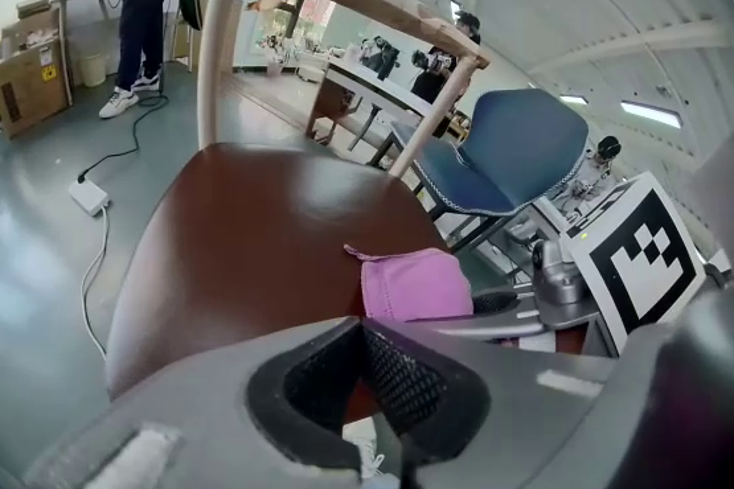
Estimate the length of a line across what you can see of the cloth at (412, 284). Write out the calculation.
True size ≈ 9.5 cm
Edges: (361, 283), (470, 286)
Size in pixels = √((470 − 361)² + (286 − 283)²) = 109 px
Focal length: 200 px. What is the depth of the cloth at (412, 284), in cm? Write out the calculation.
Depth = focal length × true size / size in pixels = 200 × 9.5 / 109 = 17.4 cm
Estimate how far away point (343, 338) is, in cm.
8.5
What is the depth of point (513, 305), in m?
0.11
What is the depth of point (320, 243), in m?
0.20
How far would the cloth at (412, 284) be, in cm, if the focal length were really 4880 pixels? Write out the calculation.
Depth = focal length × true size / size in pixels = 4880 × 9.5 / 109 = 425.3 cm
